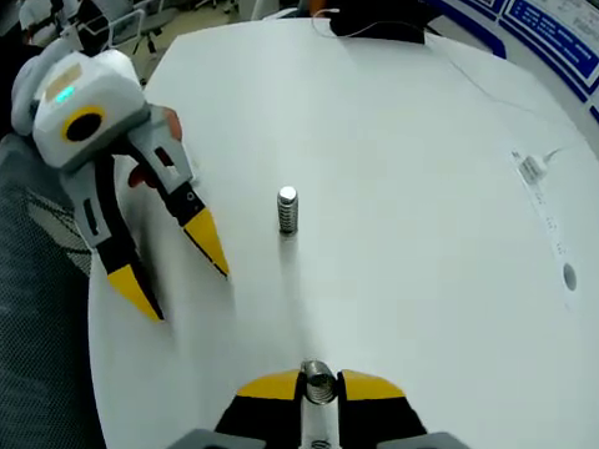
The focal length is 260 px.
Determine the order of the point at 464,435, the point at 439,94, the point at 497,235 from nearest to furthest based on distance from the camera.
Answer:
the point at 464,435, the point at 497,235, the point at 439,94

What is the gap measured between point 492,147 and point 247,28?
1.788 ft

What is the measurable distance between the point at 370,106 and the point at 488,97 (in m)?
0.31

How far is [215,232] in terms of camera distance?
0.587 feet

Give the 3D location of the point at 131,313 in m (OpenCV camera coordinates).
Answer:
(-0.155, 0.076, 0.194)

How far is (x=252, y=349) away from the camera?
7.36 inches

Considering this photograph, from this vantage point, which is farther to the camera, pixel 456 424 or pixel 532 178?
pixel 532 178

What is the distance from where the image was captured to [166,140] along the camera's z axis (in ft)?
0.52

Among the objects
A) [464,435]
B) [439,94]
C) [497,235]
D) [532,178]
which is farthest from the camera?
[439,94]

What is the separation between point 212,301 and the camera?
20.4 cm

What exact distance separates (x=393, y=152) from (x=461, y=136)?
13.2 cm

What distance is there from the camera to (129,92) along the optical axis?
0.11 m

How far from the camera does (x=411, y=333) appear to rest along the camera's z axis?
0.19 m

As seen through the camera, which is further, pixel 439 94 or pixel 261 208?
pixel 439 94

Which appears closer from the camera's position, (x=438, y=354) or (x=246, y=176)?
(x=438, y=354)

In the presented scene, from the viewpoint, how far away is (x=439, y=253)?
8.97 inches

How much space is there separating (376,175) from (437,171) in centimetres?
8.2

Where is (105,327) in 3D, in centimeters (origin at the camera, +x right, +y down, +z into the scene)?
(-18.8, 9.1, 18.6)

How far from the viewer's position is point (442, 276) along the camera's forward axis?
0.22 metres

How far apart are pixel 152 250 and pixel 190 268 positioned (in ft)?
0.15

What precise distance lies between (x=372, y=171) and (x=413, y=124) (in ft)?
0.39

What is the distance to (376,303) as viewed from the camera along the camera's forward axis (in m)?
0.21

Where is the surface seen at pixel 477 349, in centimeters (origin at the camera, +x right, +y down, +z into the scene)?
(16.5, 11.5, 18.3)
